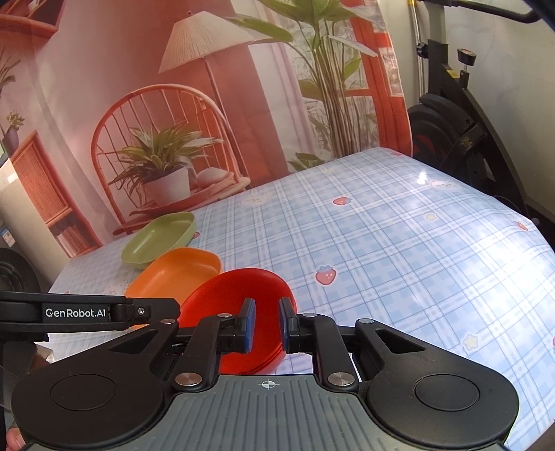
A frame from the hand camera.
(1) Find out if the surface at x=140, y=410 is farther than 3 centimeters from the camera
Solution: yes
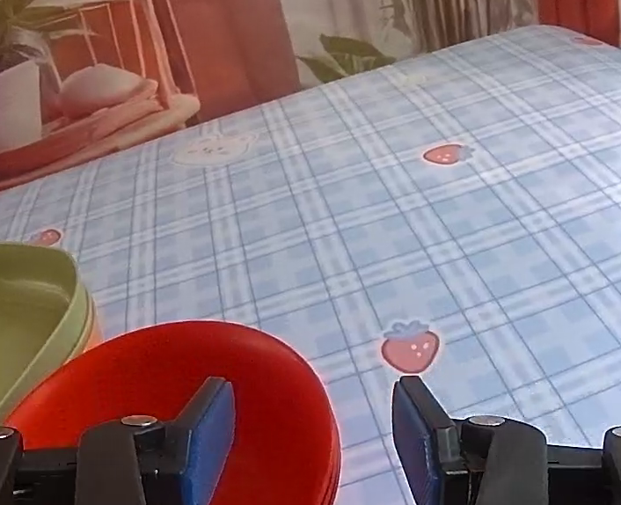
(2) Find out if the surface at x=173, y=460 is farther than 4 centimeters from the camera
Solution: yes
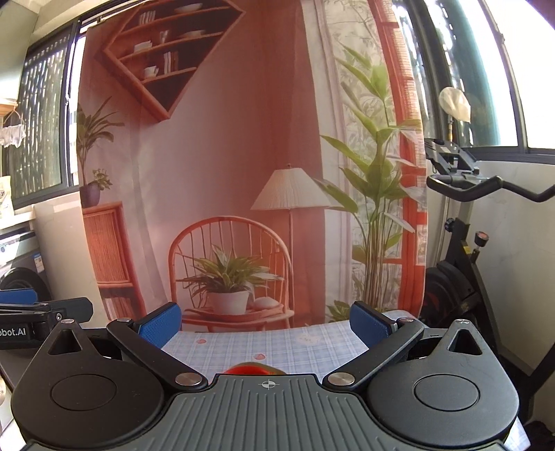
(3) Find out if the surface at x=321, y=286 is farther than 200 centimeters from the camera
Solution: no
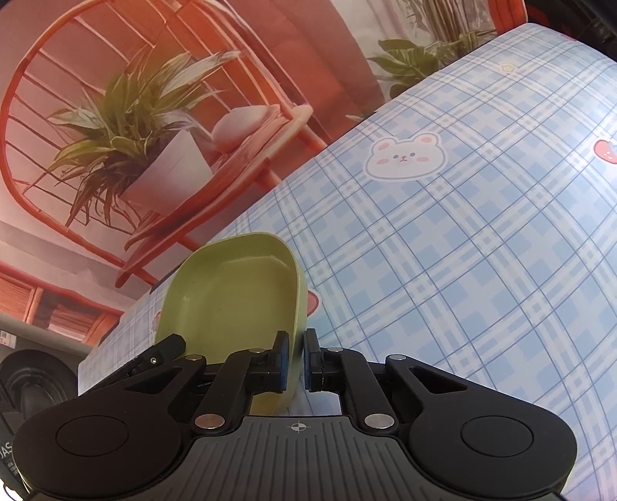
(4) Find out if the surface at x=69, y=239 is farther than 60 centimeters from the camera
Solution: no
